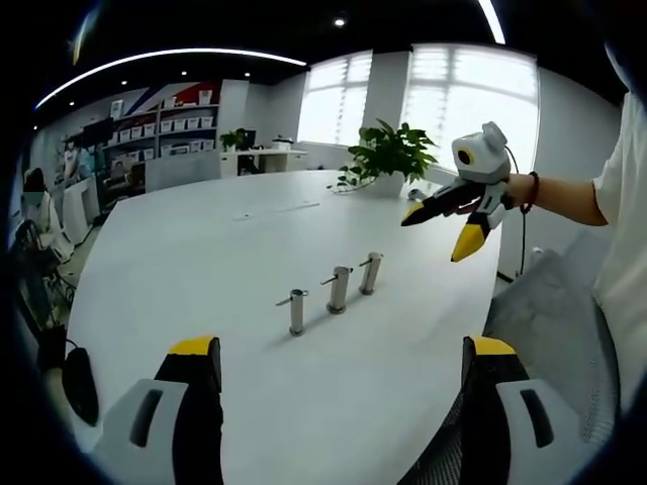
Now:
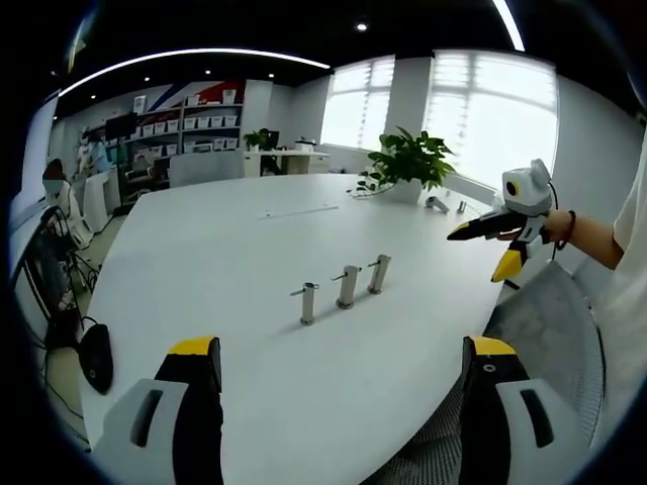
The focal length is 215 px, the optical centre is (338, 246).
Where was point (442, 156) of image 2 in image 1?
[423, 147]
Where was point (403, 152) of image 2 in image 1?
[384, 144]
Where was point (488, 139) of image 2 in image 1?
[468, 131]
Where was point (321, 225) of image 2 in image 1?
[304, 224]
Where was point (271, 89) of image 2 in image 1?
[247, 88]
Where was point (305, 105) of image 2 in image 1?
[282, 103]
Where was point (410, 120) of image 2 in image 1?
[388, 114]
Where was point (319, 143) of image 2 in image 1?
[296, 141]
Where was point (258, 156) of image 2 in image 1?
[235, 156]
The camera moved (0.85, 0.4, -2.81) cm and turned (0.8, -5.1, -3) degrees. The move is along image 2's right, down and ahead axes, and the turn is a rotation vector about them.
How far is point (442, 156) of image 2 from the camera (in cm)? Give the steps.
Match in image 1: (423, 147)
Lens distortion: too large to triangulate
Depth by eye ≈ 83.6 cm
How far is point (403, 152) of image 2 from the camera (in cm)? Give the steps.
Match in image 1: (384, 144)
Lens distortion: too large to triangulate
Depth by eye ≈ 87.0 cm
